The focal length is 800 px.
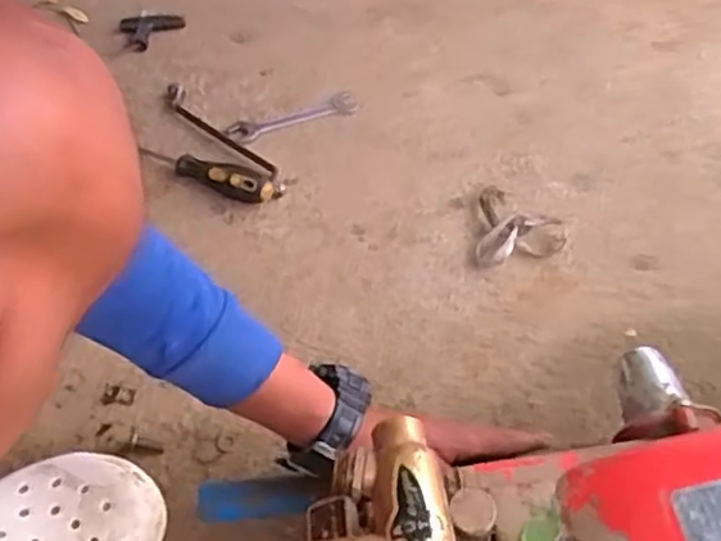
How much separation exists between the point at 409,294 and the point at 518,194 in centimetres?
17.9

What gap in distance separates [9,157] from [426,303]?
0.55m

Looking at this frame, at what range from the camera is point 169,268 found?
1.578 feet

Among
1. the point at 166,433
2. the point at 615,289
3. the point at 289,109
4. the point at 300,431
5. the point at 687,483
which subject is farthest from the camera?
the point at 289,109

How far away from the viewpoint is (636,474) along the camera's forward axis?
40.5 cm

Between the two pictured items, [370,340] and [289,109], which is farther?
[289,109]

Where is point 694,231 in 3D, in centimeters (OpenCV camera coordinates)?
(35.1, -4.1, 82.9)

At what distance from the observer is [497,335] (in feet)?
2.44

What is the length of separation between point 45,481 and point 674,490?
448 mm

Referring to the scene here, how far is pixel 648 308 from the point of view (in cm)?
76.5

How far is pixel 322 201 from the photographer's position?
83.4cm

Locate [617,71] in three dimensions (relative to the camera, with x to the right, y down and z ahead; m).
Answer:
(0.323, -0.251, 0.991)

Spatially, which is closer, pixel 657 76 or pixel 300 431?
pixel 300 431

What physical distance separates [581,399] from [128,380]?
1.300 ft

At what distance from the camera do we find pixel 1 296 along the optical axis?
278mm

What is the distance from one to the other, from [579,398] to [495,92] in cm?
41.8

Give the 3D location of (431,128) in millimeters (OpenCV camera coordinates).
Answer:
(81, -162, 909)

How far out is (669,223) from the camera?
32.70 inches

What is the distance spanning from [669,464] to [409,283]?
0.40 m

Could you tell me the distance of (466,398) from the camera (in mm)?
702

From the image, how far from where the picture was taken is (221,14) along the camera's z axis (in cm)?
103.7

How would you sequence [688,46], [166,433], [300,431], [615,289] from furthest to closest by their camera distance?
[688,46], [615,289], [166,433], [300,431]

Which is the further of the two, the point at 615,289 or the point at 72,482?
the point at 615,289
